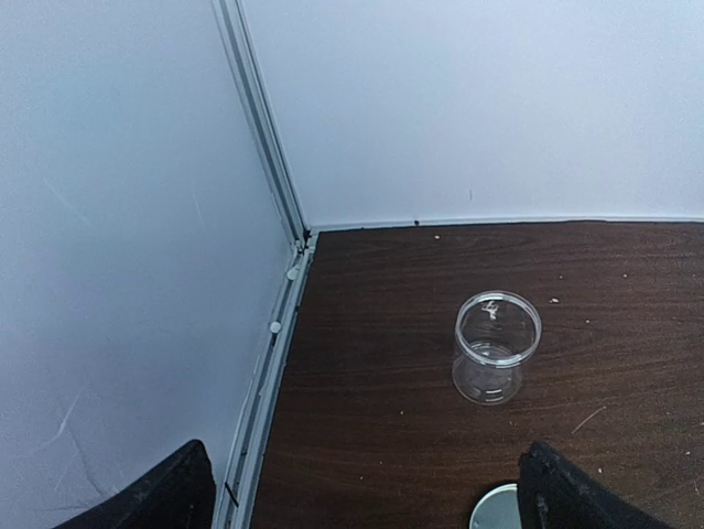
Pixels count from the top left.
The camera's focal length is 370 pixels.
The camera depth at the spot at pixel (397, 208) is 64 cm.
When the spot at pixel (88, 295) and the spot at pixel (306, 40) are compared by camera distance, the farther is the spot at pixel (306, 40).
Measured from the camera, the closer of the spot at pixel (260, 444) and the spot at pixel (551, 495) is the spot at pixel (551, 495).
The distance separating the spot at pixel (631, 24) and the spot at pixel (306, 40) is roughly 48 cm.
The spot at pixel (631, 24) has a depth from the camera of 35 cm.
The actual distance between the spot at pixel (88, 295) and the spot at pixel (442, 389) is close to 37 cm.
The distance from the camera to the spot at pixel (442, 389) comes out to 40 cm.
